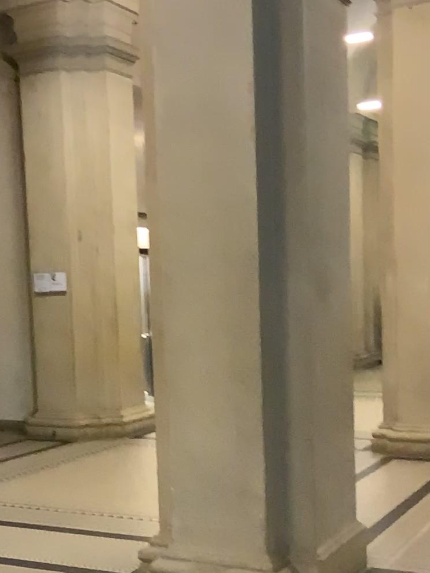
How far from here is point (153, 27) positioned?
4589 millimetres

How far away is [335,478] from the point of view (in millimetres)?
4511

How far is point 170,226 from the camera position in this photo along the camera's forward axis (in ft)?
15.0

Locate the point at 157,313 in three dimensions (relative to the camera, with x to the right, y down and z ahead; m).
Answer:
(-0.29, 0.14, 4.63)

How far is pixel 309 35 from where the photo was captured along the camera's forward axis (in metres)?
4.64

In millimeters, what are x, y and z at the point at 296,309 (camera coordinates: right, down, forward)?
(389, 112, 4450)

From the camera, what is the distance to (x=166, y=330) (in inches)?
181

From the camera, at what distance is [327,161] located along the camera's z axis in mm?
4613

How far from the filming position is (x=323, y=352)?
4484 mm

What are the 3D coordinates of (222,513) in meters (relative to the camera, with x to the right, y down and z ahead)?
(0.04, 1.11, 4.47)

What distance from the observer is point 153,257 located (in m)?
4.63

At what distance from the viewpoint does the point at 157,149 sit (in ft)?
15.1
